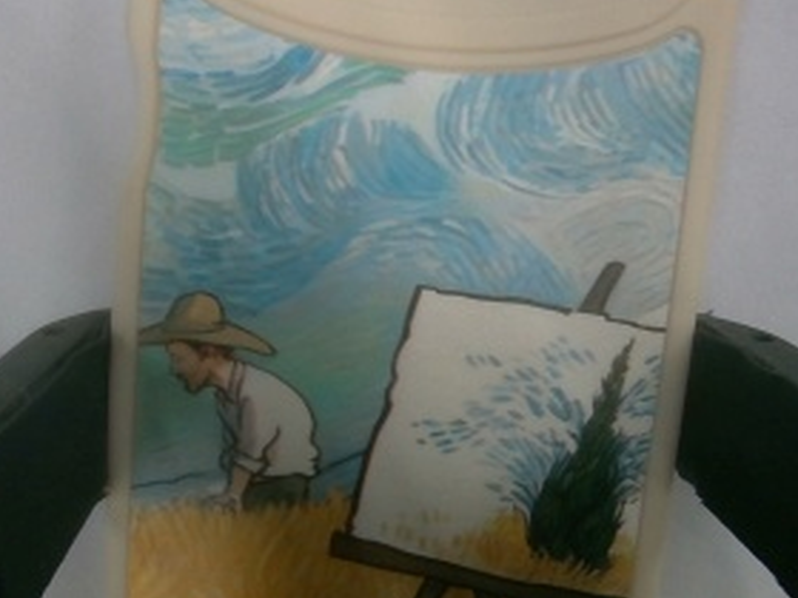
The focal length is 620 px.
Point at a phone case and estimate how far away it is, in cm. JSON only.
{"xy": [431, 115], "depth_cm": 7.5}
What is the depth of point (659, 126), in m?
0.078
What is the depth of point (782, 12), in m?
0.095
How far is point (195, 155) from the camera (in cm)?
7.5
